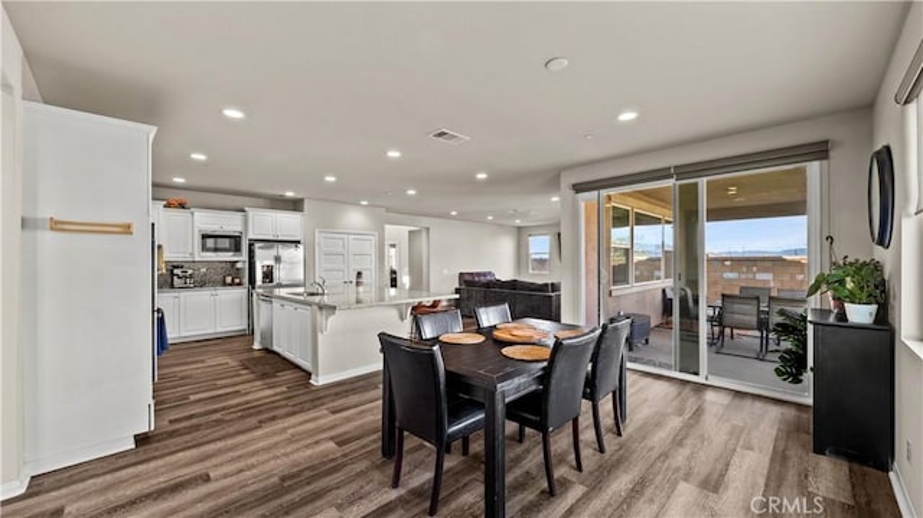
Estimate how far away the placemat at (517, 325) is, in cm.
328.9
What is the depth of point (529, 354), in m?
2.420
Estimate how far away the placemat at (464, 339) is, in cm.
285.0
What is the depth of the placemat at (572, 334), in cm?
306.2
